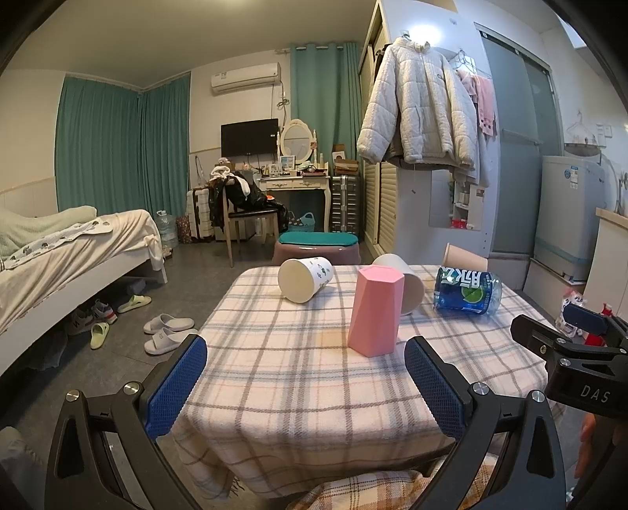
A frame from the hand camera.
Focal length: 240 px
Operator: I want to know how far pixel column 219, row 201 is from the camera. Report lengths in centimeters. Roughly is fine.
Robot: ~177 centimeters.
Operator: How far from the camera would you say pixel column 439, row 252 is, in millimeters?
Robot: ~1289 millimeters.
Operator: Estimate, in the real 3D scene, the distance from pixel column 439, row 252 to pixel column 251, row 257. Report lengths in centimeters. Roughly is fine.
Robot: ~156 centimeters.
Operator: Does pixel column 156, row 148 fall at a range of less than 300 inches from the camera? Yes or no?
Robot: Yes.
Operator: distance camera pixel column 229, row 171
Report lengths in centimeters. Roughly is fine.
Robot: ~184 centimeters.
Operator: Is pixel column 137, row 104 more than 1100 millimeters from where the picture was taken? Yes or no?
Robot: Yes.
